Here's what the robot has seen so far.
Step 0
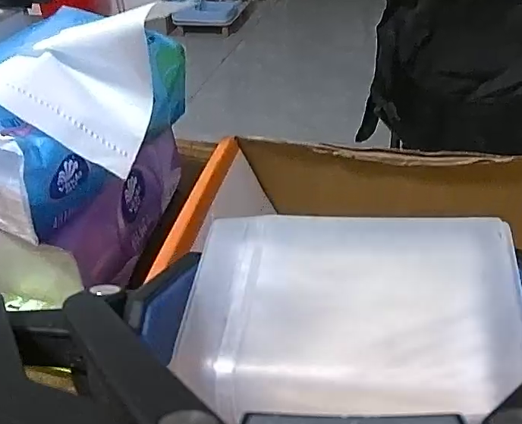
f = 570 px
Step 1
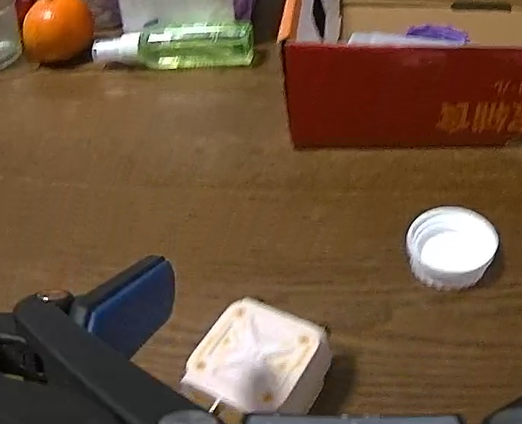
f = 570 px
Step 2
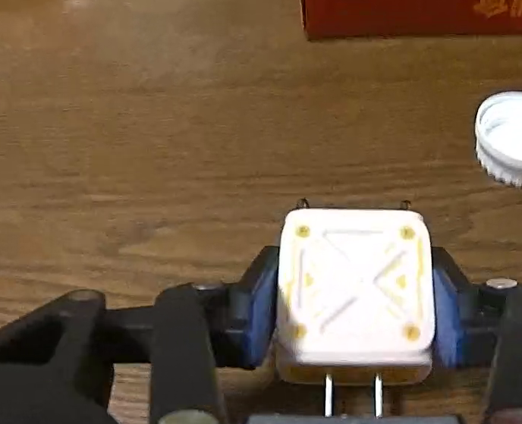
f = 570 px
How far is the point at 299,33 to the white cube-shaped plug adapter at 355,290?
18.6cm
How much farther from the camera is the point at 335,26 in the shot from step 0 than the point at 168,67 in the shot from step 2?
232.1cm
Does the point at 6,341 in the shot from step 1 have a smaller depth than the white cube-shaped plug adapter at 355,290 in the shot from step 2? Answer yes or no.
Yes
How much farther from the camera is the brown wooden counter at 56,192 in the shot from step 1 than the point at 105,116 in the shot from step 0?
7.2cm
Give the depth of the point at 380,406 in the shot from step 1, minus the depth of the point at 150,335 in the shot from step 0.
9.6cm
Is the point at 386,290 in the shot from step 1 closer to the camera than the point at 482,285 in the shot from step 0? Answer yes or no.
No
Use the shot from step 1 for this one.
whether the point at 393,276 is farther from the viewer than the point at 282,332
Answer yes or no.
Yes
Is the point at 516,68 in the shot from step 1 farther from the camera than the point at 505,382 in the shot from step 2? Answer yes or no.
Yes
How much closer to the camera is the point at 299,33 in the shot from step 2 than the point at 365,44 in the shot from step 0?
211.2cm
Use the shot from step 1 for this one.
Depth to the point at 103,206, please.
31.7cm
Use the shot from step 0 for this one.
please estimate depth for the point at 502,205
28.6cm
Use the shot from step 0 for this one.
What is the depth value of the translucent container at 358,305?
12.4cm
